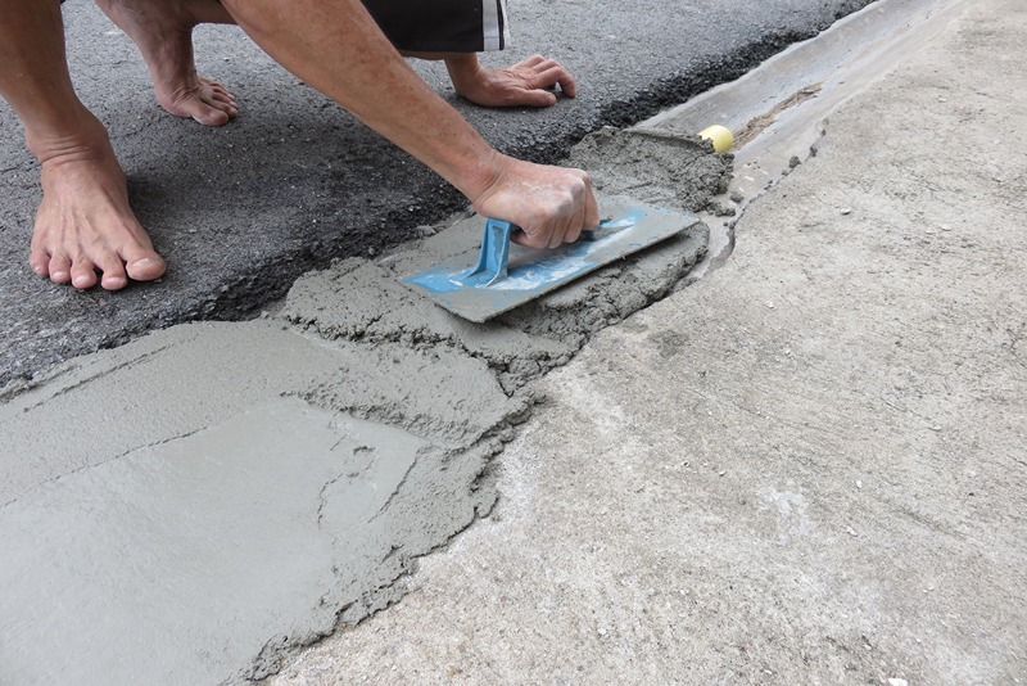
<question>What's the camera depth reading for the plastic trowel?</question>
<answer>The depth is 29.5 inches.</answer>
